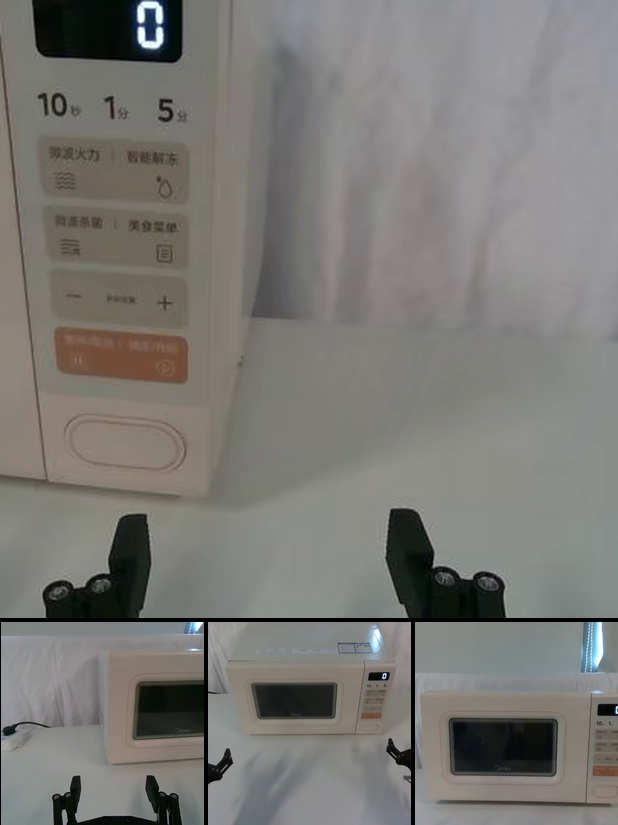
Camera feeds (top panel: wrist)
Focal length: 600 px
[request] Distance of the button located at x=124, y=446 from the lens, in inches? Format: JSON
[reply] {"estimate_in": 11.0}
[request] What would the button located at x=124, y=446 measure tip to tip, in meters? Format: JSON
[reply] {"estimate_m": 0.056}
